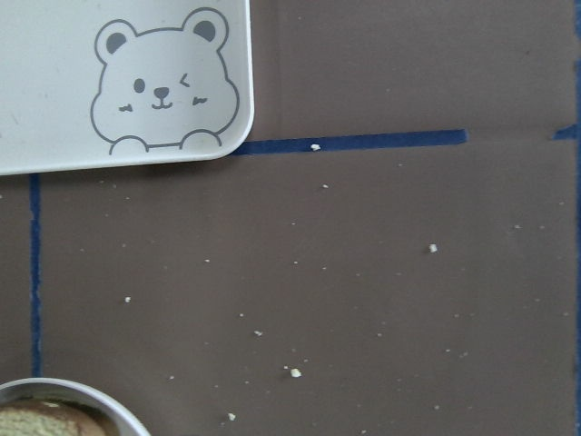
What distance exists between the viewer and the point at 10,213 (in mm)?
332

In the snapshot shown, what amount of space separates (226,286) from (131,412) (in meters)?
0.122

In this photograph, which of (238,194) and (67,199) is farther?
(67,199)

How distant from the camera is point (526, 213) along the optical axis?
273 millimetres

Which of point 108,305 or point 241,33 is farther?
point 108,305

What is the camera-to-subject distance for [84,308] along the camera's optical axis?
32.3 cm

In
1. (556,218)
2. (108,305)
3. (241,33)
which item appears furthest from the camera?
(108,305)

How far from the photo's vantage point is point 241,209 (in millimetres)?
303

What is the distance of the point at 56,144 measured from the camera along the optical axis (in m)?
0.323

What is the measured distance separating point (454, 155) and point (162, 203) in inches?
8.26

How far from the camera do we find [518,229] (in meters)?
0.274

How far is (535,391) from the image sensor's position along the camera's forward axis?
274mm

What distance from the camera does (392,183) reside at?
0.286 m

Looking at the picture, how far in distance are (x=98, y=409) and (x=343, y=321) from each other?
0.619 ft

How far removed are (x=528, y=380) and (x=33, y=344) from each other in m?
0.364

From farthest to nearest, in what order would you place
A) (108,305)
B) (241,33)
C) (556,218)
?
1. (108,305)
2. (241,33)
3. (556,218)

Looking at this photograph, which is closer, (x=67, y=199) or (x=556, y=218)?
(x=556, y=218)

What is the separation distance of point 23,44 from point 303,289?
0.288m

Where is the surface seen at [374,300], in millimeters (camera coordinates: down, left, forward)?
(58, -57, 289)

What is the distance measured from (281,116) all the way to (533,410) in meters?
0.259

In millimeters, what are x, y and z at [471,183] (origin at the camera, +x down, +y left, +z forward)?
(-22, -119, 278)

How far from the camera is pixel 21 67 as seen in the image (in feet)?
1.072

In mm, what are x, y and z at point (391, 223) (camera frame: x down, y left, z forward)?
(5, -68, 287)
